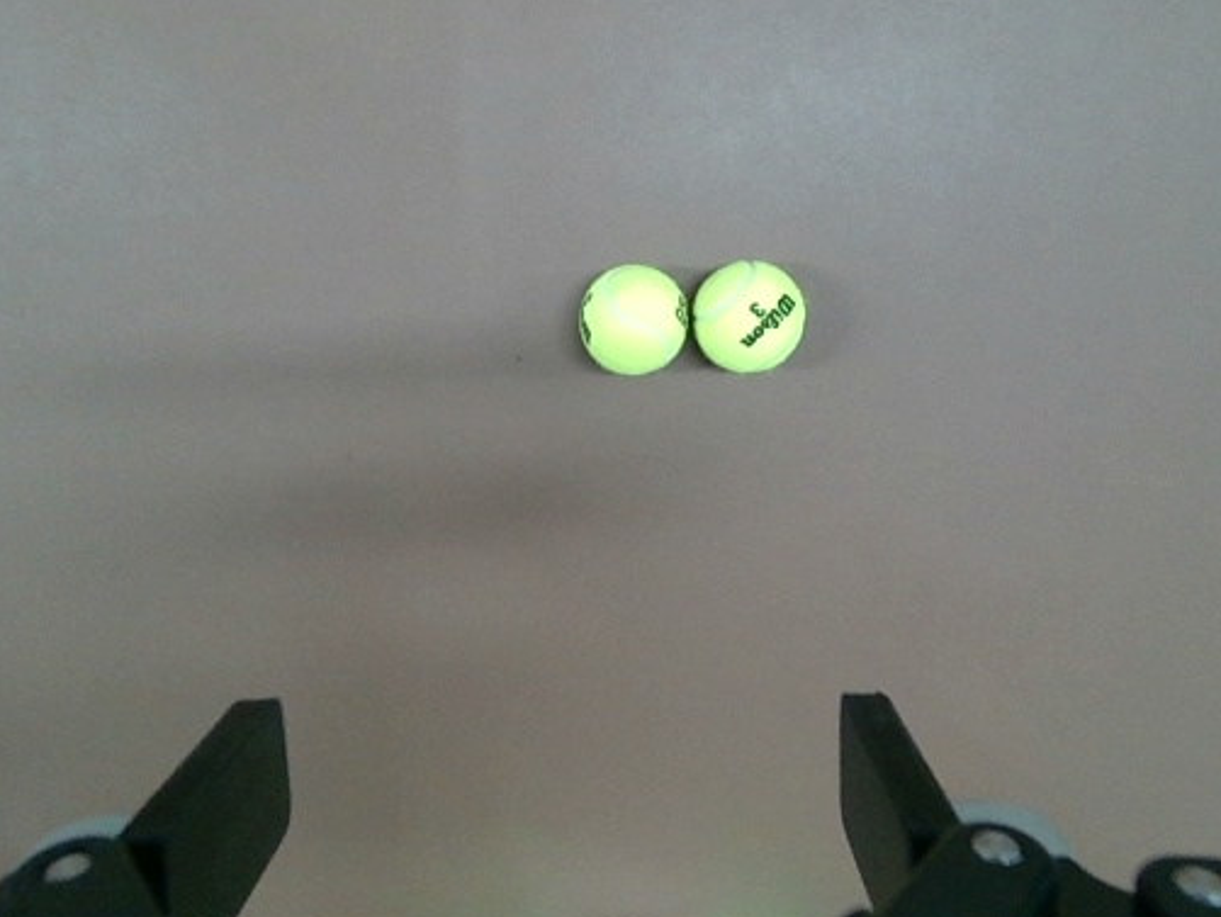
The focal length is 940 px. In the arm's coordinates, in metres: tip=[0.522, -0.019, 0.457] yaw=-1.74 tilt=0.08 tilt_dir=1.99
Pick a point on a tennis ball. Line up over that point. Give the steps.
Tennis ball: at (633, 317)
Going straight down, the gripper lands at: (644, 362)
Error right in the picture ≈ -0.007 m
Error up in the picture ≈ 0.027 m
Picture right, in the arm's axes = (cos(yaw), sin(yaw)) = (cos(-1.74), sin(-1.74)) = (-0.168, -0.986)
Picture up, in the arm's axes = (-sin(yaw), cos(yaw)) = (0.986, -0.168)
Move = error right · picture right + error up · picture up = -0.007 · (-0.168, -0.986) + 0.027 · (0.986, -0.168) = (0.028, 0.002) m
Target = tip + move = (0.522, -0.019) + (0.028, 0.002) = (0.550, -0.017) m
Length of the move = √(0.028² + 0.002²) = 0.028 m
Lined up to begin with (within 0.02 m)? 0.028 ≥ 0.02, so no
